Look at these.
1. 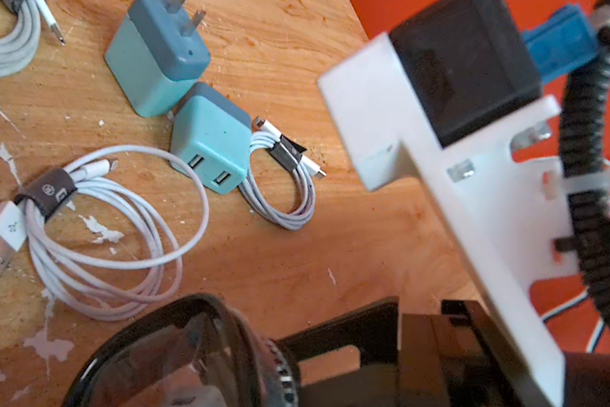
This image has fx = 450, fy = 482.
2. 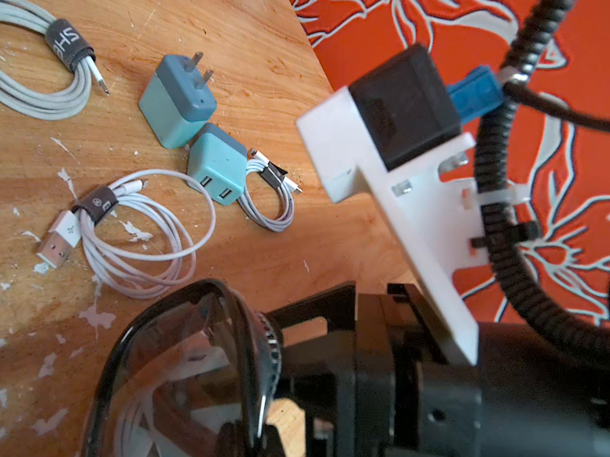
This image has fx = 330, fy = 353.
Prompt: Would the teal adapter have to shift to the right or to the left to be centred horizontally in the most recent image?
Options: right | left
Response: right

